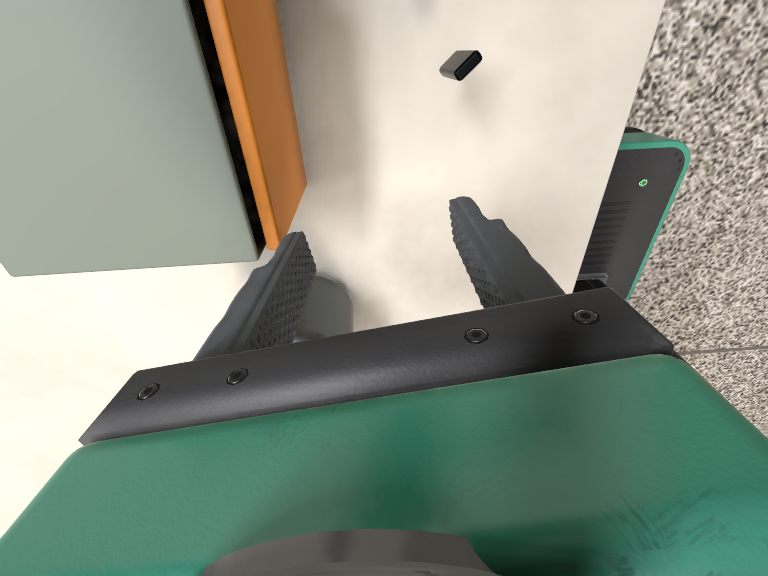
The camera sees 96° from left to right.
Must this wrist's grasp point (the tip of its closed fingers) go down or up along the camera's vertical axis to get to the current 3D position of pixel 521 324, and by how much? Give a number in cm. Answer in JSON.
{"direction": "down", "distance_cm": 3.4}

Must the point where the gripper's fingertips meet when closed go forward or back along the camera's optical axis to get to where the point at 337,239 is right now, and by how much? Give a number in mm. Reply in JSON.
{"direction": "forward", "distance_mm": 129}

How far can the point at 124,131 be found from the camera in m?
0.15

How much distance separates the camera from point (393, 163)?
0.28m

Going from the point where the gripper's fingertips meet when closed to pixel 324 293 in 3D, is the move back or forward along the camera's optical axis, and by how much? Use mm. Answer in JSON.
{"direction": "forward", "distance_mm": 124}

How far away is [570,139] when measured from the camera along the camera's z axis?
276 millimetres

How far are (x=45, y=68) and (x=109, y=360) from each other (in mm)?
338

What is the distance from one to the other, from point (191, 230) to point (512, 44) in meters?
0.24

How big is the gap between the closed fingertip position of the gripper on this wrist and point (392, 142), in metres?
0.12

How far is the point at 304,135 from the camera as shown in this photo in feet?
0.86

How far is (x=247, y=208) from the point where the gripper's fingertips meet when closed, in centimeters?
11.3

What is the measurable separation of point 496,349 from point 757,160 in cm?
163.4

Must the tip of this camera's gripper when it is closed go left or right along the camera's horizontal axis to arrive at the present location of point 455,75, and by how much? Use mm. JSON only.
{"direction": "right", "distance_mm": 38}

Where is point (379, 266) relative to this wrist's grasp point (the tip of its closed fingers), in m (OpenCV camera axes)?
(-0.002, 0.007, 0.147)

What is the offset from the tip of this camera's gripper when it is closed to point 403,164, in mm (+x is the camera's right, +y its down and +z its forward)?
(18, -72, 95)

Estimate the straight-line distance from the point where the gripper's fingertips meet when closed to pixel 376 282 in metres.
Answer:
0.16

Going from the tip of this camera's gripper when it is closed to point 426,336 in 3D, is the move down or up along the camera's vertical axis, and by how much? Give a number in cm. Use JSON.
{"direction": "down", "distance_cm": 3.7}

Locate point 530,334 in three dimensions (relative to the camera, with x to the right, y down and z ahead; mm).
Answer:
(28, 9, 66)

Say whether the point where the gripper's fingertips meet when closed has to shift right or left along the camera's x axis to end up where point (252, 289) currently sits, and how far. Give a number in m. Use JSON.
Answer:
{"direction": "left", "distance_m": 0.048}

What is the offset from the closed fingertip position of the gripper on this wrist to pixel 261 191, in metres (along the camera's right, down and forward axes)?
(-0.058, -0.021, -0.011)
